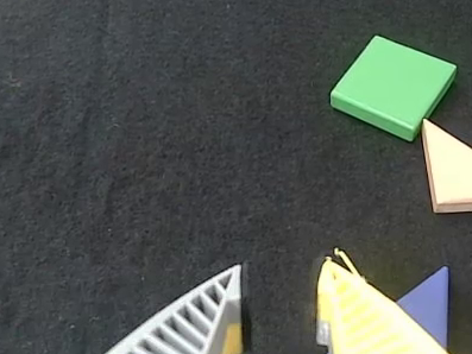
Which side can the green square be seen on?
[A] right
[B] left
A

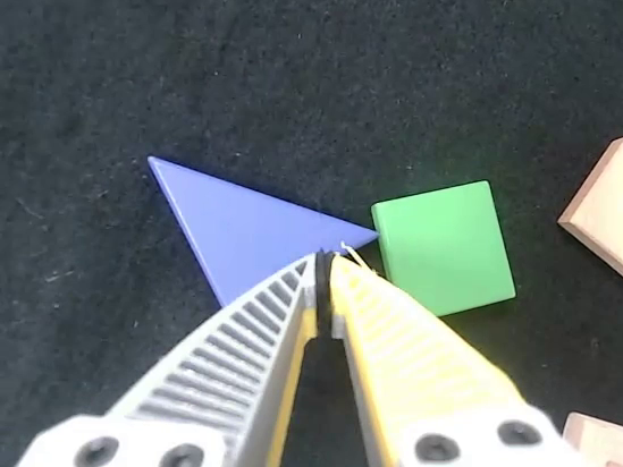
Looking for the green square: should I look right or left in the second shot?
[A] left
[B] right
B

